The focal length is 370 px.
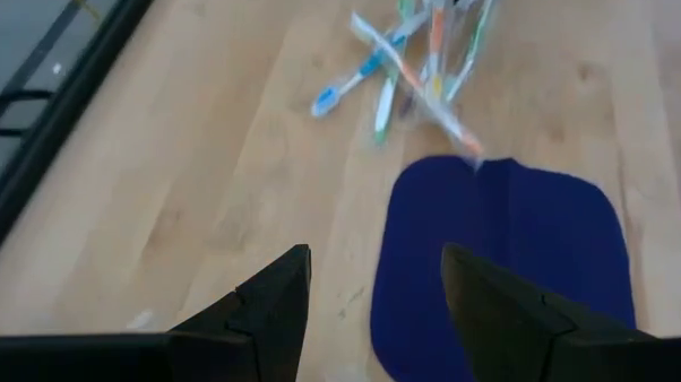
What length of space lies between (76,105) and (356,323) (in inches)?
12.44

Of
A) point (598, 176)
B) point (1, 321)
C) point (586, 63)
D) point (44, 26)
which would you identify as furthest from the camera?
point (44, 26)

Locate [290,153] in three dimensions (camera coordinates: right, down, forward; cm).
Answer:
(-4.4, -3.3, 32.2)

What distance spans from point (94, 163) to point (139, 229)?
0.266 feet

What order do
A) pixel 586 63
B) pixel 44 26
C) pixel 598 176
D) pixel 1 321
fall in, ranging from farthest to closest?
pixel 44 26 > pixel 586 63 > pixel 598 176 > pixel 1 321

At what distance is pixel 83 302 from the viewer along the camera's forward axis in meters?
0.270

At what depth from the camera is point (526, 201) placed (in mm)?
301

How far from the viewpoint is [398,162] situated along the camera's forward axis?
317 millimetres

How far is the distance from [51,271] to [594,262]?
1.375 ft

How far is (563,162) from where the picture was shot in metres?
0.317

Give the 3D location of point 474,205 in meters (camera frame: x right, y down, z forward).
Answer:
(0.110, 0.012, 0.300)

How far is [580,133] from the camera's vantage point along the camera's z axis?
32.8 centimetres

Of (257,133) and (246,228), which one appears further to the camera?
(257,133)

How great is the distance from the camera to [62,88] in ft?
1.086

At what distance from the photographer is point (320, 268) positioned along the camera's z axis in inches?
11.05

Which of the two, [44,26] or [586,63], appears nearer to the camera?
[586,63]

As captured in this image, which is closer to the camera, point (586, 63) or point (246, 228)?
point (246, 228)

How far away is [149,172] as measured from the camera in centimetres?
31.4

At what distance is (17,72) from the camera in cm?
143.2

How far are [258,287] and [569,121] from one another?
354 mm

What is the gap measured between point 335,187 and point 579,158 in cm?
21.5

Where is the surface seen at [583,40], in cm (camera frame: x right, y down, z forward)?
(25.0, -15.6, 37.5)

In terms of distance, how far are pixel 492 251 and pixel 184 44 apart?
35.2 cm
